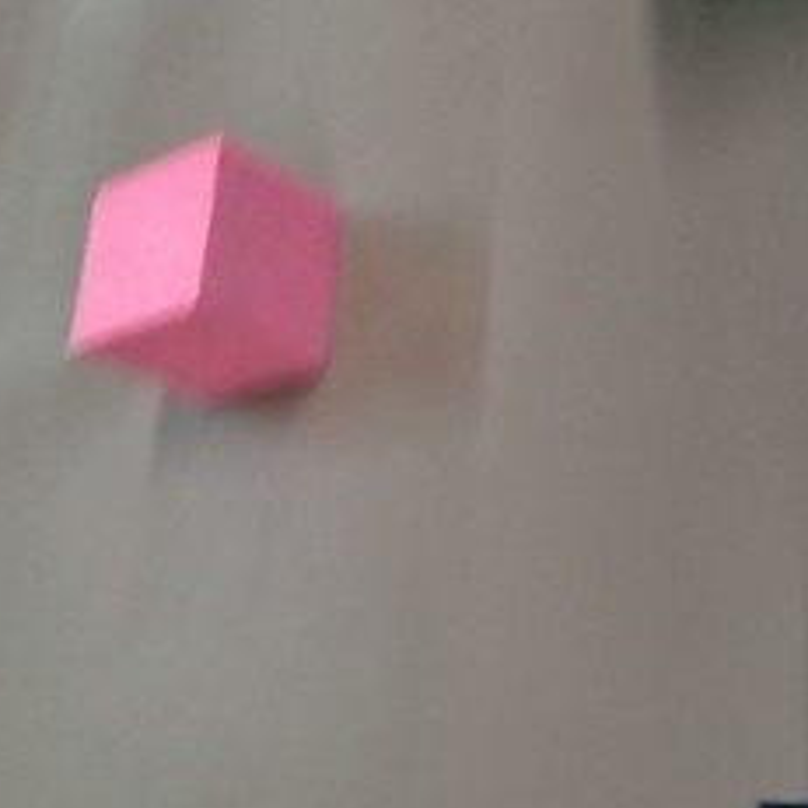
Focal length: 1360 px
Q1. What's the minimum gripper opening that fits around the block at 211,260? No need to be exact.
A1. The estimated width of the block at 211,260 is 8 cm.

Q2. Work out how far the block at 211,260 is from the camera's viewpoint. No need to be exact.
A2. From the lens, the block at 211,260 is about 40 cm away.

